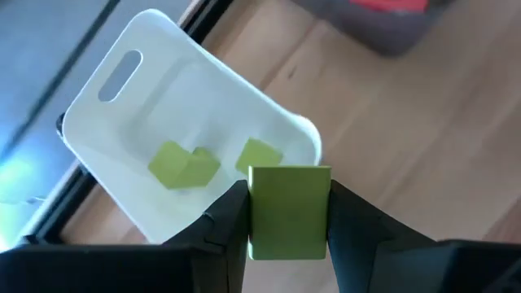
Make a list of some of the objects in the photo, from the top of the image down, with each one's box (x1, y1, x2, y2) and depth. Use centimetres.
1. dark gray container: [293, 0, 453, 56], 24.3 cm
2. white cutting board: [63, 10, 322, 243], 28.6 cm

